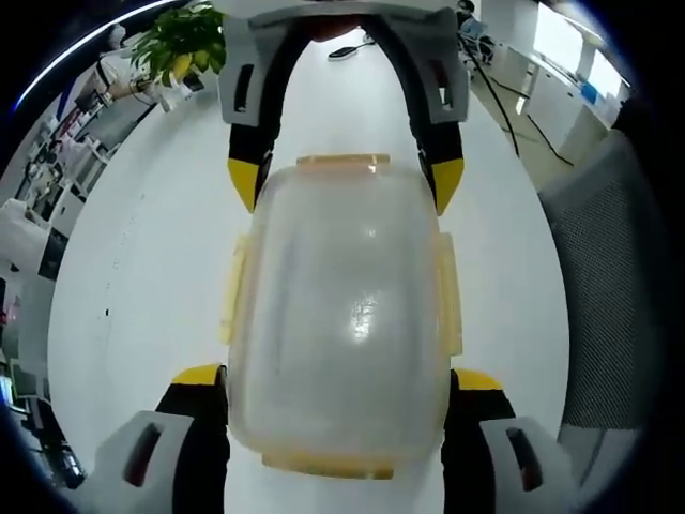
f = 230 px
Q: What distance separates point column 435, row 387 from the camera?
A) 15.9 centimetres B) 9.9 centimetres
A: B) 9.9 centimetres
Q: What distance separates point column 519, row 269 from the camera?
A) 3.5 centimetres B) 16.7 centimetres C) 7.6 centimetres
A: B) 16.7 centimetres
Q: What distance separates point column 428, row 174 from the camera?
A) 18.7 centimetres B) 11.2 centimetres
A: B) 11.2 centimetres
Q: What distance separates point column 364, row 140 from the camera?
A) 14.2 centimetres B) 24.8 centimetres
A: B) 24.8 centimetres
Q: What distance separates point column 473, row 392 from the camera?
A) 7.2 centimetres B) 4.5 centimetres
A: A) 7.2 centimetres
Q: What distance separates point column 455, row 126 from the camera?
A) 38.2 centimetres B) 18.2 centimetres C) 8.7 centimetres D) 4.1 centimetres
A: C) 8.7 centimetres
